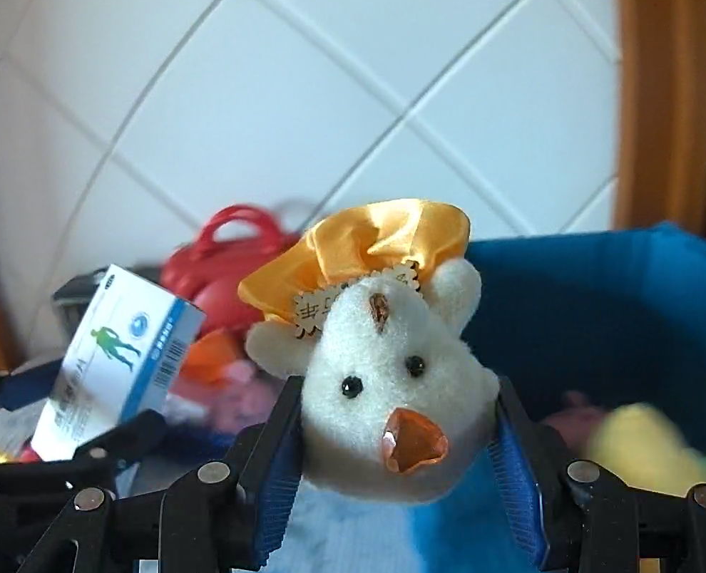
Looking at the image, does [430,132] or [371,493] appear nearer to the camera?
[371,493]

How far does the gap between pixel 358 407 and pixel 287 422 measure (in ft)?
0.054

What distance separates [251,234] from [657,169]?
0.760m

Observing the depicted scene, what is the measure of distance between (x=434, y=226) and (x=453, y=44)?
0.699 metres

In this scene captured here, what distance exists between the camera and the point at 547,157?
0.746 m

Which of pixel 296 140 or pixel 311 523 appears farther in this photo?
pixel 296 140

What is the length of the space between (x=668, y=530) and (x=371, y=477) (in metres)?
0.065

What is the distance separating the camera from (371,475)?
0.094m

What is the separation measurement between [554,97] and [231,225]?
64.7cm

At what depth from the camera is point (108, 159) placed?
0.754m

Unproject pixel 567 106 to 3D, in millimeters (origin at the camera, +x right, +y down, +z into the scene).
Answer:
(396, -339, 705)

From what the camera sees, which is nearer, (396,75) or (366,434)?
(366,434)

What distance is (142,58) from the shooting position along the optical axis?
679mm

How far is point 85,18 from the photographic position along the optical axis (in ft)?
2.087

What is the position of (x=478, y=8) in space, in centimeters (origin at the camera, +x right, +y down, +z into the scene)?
(21.1, -49.4, 64.3)

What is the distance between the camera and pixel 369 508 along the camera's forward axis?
52.9 cm

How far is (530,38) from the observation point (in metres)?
0.660

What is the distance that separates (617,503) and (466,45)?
782 mm

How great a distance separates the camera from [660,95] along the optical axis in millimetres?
586

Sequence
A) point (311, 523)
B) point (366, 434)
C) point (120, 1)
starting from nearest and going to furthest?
point (366, 434), point (311, 523), point (120, 1)

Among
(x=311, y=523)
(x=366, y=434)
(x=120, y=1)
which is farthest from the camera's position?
(x=120, y=1)

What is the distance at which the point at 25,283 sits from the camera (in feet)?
2.823

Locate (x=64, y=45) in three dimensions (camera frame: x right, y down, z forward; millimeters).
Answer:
(-605, -476, 655)
